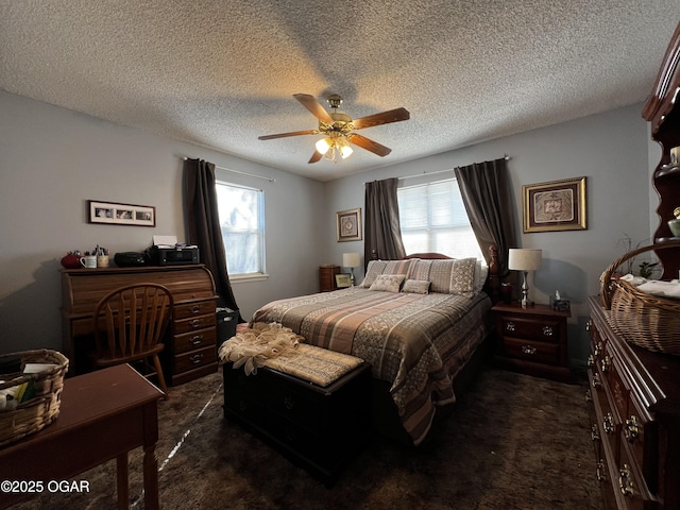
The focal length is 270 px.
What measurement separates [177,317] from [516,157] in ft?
13.0

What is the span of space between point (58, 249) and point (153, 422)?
2458 mm

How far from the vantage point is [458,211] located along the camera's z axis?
3.61 meters

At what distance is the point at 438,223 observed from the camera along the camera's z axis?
12.4 ft

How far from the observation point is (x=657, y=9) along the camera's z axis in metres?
1.49

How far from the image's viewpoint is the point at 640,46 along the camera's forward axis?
177 cm

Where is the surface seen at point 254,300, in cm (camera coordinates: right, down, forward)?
(-121, 64, 388)

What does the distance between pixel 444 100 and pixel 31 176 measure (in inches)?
140

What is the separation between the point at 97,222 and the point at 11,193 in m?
0.55

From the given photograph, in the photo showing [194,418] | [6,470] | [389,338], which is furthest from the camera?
[194,418]

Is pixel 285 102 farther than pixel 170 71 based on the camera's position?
Yes

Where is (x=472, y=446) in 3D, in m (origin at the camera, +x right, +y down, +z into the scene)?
(0.80, 1.15, 1.65)

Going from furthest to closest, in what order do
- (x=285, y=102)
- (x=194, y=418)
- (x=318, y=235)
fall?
(x=318, y=235), (x=285, y=102), (x=194, y=418)

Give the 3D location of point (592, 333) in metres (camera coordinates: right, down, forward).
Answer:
(1.58, 0.49, 1.71)

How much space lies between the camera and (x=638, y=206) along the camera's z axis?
2533 millimetres

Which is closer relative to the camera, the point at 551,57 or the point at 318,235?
the point at 551,57

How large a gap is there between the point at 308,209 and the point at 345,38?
318 centimetres

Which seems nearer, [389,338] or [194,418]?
[389,338]

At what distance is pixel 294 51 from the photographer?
1.77 metres

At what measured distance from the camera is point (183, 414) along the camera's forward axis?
6.68ft

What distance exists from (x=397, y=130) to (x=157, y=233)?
2855mm

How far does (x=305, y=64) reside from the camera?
188 cm

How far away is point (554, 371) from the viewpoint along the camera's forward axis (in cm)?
244
